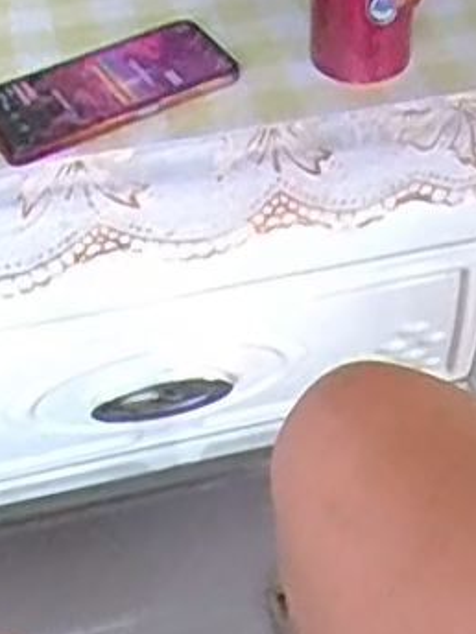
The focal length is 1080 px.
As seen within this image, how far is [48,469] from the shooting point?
949 mm

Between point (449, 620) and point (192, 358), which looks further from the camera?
point (192, 358)

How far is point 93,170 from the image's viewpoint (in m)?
0.684

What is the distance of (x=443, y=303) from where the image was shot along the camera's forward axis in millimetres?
905

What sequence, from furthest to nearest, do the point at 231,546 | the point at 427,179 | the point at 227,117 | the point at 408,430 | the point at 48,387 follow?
the point at 231,546 > the point at 48,387 > the point at 427,179 > the point at 227,117 > the point at 408,430

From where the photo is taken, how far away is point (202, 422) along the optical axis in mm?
947

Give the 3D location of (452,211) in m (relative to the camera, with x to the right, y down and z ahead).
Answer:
(0.159, -0.078, 0.785)

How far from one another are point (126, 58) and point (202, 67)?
5.1 centimetres

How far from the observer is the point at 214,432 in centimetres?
95.6

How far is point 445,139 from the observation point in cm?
73.5

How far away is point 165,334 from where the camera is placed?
0.847m

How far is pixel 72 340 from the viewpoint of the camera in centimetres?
82.7

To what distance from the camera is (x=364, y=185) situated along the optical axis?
2.438 feet

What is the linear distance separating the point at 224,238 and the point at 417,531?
0.324m

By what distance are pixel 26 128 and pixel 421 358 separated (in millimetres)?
428

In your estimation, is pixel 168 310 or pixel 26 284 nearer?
pixel 26 284

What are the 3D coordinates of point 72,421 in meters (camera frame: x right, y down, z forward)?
(-0.136, 0.086, 0.904)

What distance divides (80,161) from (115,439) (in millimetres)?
328

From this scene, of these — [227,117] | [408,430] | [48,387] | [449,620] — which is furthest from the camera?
[48,387]

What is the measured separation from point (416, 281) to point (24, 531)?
43.5 cm

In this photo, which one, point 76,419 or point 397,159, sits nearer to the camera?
point 397,159

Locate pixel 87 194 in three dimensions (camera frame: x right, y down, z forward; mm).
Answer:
(-96, -79, 697)

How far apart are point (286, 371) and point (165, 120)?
306mm
